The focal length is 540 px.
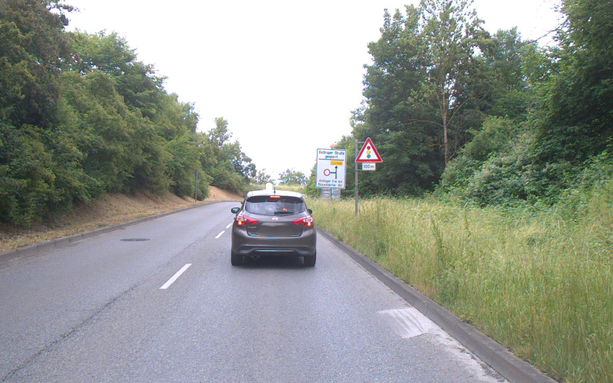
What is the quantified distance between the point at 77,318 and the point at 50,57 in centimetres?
1225

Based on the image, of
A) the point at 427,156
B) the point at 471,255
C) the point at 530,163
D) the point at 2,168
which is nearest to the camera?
the point at 471,255

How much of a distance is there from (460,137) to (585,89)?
688 inches

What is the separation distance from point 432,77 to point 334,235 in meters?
19.4

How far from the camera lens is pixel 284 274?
10.1 meters

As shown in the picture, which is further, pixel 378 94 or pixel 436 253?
pixel 378 94

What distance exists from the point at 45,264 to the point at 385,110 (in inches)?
1177

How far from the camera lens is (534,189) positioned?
18448 mm

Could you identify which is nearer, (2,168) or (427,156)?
(2,168)

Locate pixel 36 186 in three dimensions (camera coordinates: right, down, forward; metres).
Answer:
(-7.73, -0.13, 15.42)

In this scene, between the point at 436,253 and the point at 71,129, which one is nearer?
the point at 436,253

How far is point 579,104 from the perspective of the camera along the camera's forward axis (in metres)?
18.8

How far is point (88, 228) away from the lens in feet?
56.4

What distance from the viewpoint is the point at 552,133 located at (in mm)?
20064

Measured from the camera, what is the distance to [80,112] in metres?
20.7

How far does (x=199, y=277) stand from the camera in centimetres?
953

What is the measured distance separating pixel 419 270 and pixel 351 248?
544 centimetres

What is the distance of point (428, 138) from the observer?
118 feet

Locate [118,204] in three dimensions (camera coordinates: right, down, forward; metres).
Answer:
(-9.66, 0.65, 27.73)

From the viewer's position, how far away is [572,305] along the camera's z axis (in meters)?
4.44

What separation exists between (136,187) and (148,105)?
5.55 meters

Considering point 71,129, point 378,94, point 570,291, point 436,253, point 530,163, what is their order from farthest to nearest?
point 378,94
point 530,163
point 71,129
point 436,253
point 570,291

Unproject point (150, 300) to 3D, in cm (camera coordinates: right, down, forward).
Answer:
(-219, 146, 757)
